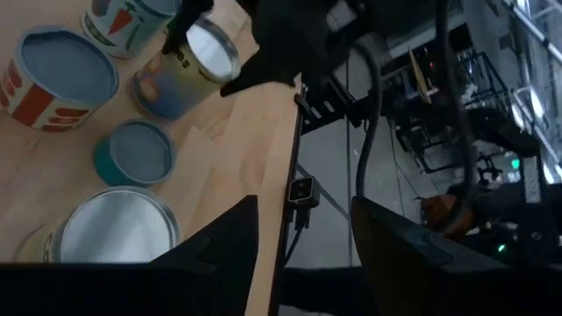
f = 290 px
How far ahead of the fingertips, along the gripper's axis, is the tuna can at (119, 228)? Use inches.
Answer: 1.9
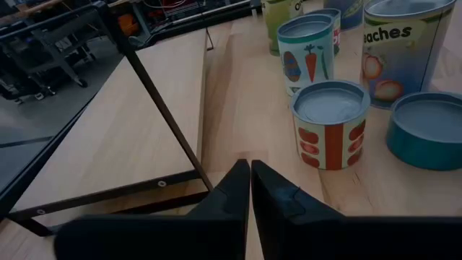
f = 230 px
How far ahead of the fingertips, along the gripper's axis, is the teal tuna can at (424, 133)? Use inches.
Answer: 3.2
